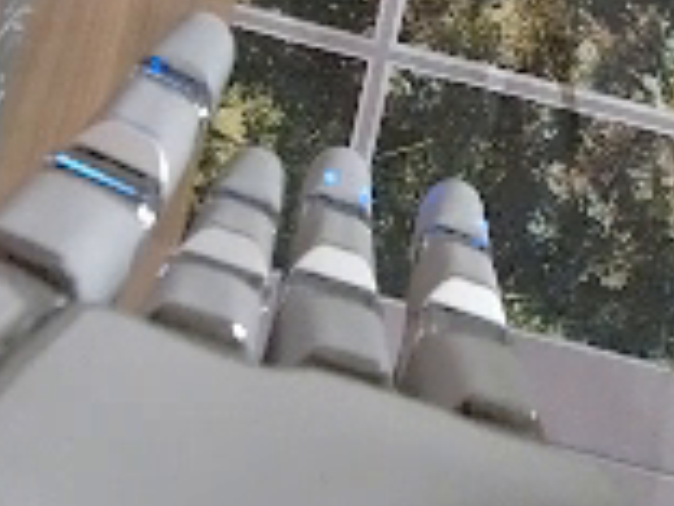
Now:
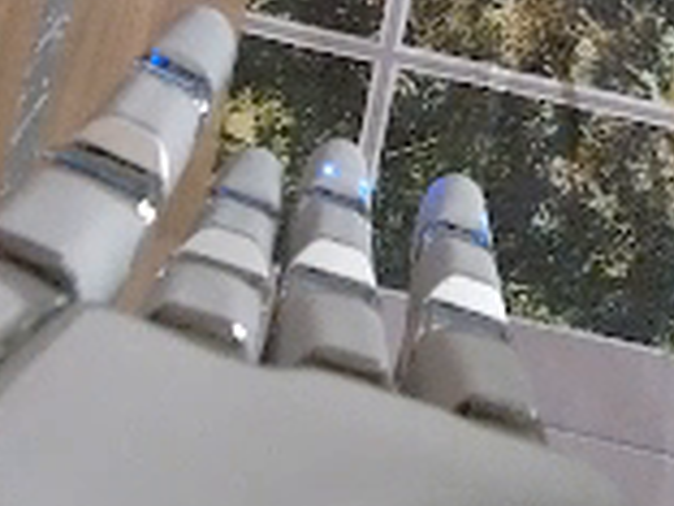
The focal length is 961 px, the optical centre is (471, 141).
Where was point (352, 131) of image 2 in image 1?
[346, 133]
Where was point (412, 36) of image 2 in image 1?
[408, 34]
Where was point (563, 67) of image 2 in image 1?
[563, 69]
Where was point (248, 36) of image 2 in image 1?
[240, 32]
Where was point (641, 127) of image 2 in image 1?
[642, 134]
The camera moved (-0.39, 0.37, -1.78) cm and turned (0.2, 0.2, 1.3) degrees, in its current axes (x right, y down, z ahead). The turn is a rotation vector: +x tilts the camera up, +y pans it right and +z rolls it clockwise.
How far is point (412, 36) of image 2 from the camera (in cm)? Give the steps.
Same point in image 1: (408, 34)
Lens distortion: small, but non-square pixels can throw off triangulation
Depth: about 52.5 cm
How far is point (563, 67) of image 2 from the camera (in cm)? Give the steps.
Same point in image 1: (563, 69)
Lens distortion: small
With the camera's turn undone = (563, 69) rotated by (-0.2, -0.2, -1.3) degrees = (558, 70)
Disparity in x = 558 - 563 = -5 px, too small to triangulate
Depth: about 52.7 cm
